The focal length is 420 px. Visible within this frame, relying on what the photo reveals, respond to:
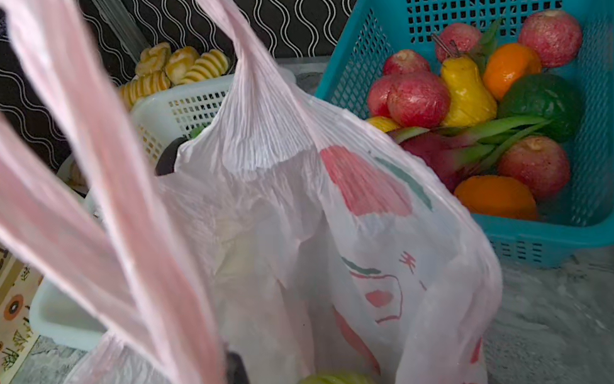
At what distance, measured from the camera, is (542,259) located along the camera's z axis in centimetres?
39.8

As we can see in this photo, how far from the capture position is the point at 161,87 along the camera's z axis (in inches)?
29.58

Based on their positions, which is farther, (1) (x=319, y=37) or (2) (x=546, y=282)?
(1) (x=319, y=37)

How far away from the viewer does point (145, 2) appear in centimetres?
77.7

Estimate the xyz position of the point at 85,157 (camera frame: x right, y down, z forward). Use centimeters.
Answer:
(-3.5, -0.5, 6.1)

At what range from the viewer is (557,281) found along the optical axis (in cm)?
41.6

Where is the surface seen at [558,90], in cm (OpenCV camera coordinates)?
(22.6, -9.2, 44.1)

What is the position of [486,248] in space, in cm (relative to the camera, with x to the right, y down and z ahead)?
(6.3, 1.8, 17.7)

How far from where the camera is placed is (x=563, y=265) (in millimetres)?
421

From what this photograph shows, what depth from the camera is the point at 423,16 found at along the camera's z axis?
589mm

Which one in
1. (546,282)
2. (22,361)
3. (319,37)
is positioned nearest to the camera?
(546,282)

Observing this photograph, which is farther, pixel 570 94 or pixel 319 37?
pixel 319 37

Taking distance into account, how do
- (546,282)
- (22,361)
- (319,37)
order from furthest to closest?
1. (319,37)
2. (22,361)
3. (546,282)

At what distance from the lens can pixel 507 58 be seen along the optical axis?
1.595ft

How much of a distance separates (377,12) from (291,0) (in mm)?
160

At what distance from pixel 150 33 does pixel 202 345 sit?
90.5cm

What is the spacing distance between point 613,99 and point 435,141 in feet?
0.42

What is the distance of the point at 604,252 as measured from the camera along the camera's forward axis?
419 mm

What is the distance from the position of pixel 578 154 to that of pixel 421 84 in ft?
0.47

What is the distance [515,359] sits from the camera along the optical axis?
393 mm

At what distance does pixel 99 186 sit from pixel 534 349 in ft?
1.33

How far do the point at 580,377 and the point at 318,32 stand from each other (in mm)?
525
